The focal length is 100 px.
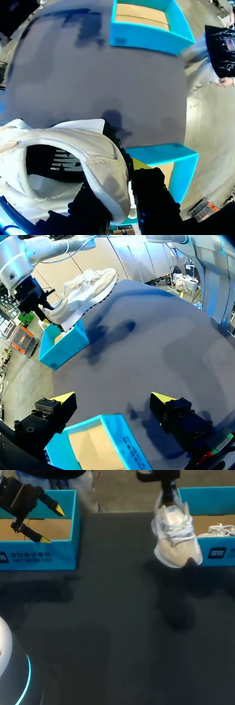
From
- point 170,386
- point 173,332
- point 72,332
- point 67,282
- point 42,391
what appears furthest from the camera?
point 42,391

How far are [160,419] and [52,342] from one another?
88.3 centimetres

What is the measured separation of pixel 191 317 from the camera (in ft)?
1.361

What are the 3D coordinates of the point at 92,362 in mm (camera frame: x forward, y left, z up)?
(494, 121, -51)

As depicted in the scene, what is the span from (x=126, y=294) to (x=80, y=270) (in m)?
1.748

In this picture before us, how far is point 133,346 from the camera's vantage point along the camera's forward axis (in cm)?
45.7

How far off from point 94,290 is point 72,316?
4.23 inches

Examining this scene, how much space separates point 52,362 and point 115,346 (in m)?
0.394

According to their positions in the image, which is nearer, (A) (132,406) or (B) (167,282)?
(A) (132,406)

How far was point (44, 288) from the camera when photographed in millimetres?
1583

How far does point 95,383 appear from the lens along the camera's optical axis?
0.428 m

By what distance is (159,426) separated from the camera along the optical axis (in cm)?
25.2

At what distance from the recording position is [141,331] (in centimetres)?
48.5

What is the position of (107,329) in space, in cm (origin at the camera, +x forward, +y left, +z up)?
(58.6, 6.0, 13.4)

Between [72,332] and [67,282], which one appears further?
[72,332]

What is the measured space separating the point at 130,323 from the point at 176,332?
251mm

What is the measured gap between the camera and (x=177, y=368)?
0.331 metres

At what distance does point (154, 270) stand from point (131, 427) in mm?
2971

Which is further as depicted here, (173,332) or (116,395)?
(173,332)

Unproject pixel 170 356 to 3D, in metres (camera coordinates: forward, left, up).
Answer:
(0.367, -0.208, -0.013)

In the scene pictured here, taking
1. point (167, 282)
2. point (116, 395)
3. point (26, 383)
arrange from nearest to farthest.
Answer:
point (116, 395), point (167, 282), point (26, 383)

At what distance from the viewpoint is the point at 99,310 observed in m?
0.745

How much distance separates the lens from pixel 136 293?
0.701 meters
